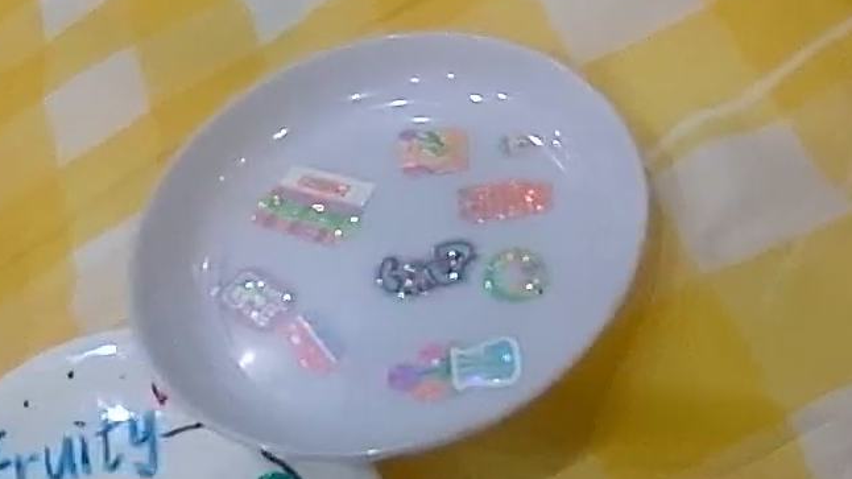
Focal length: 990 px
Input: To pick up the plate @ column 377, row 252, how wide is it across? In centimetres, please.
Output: about 10 cm
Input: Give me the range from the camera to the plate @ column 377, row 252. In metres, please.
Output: about 0.19 m
